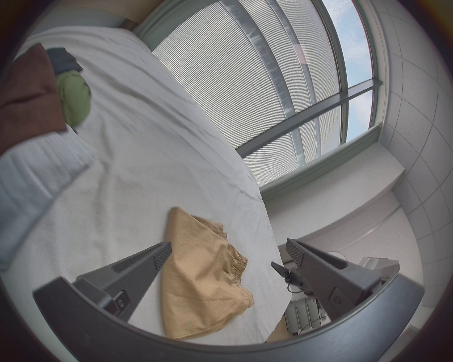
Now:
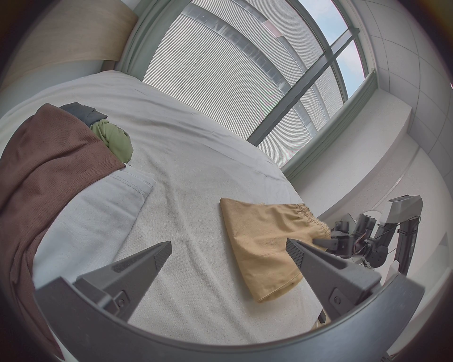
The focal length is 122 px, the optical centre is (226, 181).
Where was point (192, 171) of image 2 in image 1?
[149, 161]
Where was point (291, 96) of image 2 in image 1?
[292, 122]
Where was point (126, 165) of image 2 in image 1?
[69, 129]
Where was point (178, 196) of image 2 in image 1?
[114, 187]
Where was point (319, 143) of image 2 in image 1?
[303, 175]
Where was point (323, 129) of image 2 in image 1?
[311, 163]
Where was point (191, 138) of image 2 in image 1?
[169, 125]
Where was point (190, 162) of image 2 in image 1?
[152, 149]
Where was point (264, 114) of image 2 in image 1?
[260, 130]
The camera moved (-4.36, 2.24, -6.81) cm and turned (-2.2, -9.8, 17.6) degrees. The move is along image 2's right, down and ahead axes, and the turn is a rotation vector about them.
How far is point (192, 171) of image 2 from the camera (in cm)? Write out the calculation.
In image 1: (149, 161)
Lens distortion: too large to triangulate
Estimated depth ≈ 35.6 cm
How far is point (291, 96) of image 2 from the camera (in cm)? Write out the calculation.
In image 1: (292, 122)
Lens distortion: too large to triangulate
Estimated depth ≈ 114.3 cm
